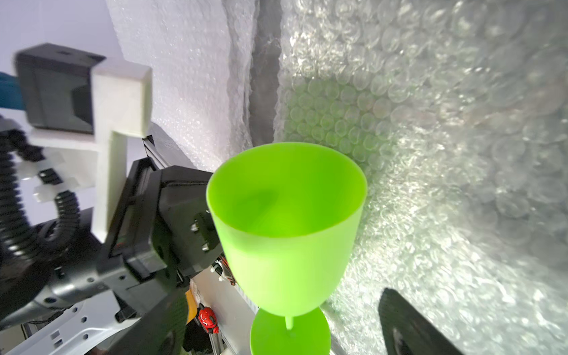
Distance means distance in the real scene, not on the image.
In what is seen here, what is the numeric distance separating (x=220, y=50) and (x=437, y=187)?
0.581ft

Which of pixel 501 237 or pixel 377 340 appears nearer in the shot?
pixel 501 237

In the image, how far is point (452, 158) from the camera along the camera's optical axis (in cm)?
10.0

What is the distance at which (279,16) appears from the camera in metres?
0.13

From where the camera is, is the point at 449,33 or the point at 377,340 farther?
the point at 377,340

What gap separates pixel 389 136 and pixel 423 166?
0.02 meters

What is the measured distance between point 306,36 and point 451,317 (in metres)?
0.17

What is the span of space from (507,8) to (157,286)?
18.8cm

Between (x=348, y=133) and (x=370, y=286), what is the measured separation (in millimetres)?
106

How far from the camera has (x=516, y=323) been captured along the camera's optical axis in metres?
0.11

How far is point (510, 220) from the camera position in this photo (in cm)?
9.4

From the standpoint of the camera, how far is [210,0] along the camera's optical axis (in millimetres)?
169

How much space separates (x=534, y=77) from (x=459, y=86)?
0.02 metres

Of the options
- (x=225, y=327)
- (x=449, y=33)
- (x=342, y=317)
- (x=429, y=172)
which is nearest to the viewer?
(x=449, y=33)

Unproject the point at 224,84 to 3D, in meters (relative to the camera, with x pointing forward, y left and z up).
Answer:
(0.196, 0.051, 0.076)

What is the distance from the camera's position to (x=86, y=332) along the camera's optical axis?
276 mm

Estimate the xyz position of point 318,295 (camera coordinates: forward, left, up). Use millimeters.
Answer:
(108, -16, -52)

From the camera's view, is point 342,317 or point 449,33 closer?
point 449,33

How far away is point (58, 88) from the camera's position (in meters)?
0.09

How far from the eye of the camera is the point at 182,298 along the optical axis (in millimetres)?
93

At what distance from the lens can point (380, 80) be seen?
0.11 metres

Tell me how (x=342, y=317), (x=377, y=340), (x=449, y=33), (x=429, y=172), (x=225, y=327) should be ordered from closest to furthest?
(x=449, y=33) < (x=429, y=172) < (x=377, y=340) < (x=342, y=317) < (x=225, y=327)

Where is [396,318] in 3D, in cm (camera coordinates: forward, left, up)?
(8.4, -4.1, -4.8)
